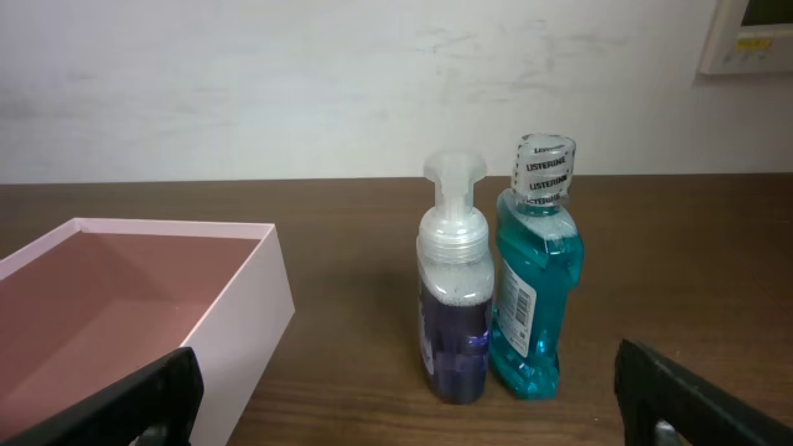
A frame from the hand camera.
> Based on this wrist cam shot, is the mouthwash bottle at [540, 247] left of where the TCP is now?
no
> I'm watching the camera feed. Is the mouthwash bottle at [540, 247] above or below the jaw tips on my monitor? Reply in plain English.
In the picture, the mouthwash bottle at [540, 247] is above the jaw tips.
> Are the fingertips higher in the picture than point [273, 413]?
Yes.
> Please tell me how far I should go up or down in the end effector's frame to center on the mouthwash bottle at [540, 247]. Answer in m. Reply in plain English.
The up/down offset of the mouthwash bottle at [540, 247] from the tool axis, in the gripper's own frame, is 0.031 m down.
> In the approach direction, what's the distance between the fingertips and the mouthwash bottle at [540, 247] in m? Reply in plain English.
The forward offset of the mouthwash bottle at [540, 247] from the gripper's fingertips along the tool axis is 0.120 m.
